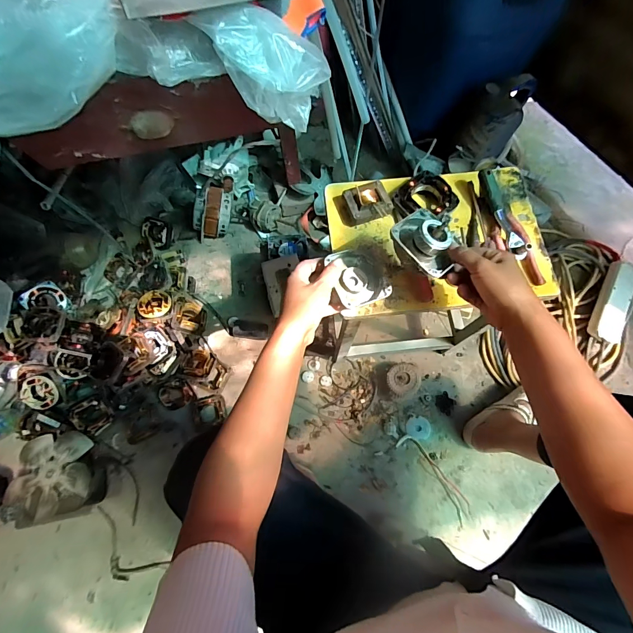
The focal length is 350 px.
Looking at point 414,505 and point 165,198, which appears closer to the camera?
point 414,505

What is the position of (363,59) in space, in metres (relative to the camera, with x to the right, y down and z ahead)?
(0.122, -0.670, 0.920)

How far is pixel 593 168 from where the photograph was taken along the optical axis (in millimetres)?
1172

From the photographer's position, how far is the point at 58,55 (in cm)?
33.3

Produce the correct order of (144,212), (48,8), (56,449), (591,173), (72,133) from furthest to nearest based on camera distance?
(591,173) > (144,212) > (56,449) > (72,133) > (48,8)

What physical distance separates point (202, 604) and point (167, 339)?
68.5 cm

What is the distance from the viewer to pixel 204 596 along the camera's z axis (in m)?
0.266

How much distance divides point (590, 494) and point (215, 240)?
99.6 cm

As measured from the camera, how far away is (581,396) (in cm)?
33.4

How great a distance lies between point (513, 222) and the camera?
1.812ft

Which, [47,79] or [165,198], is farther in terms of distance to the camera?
[165,198]

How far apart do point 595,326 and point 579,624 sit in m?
0.772

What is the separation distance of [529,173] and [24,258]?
1.538 m

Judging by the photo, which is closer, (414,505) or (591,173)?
(414,505)

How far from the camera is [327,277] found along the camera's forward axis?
0.452m

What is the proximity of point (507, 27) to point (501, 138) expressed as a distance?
26.6 cm

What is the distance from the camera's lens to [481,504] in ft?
2.720

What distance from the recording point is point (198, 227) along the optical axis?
966 millimetres

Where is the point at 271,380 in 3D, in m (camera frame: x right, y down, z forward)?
(-0.050, 0.071, 0.389)

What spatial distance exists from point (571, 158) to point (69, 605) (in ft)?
6.070

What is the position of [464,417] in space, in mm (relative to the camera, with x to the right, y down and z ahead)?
(372, 254, 888)

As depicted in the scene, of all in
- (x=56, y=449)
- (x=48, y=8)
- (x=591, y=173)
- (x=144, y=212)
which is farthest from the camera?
(x=591, y=173)

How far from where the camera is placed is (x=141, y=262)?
1.019 metres
